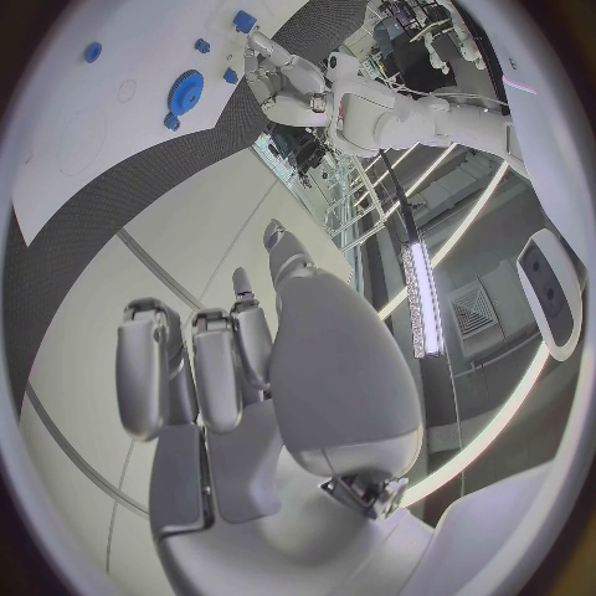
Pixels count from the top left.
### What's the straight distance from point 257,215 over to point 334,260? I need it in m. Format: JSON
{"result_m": 0.80}

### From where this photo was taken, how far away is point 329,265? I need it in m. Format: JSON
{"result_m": 1.55}

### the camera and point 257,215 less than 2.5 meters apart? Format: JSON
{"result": true}

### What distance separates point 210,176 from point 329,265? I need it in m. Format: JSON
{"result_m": 1.15}

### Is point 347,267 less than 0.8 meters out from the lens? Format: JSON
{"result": false}

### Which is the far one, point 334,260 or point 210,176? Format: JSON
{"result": "point 334,260"}

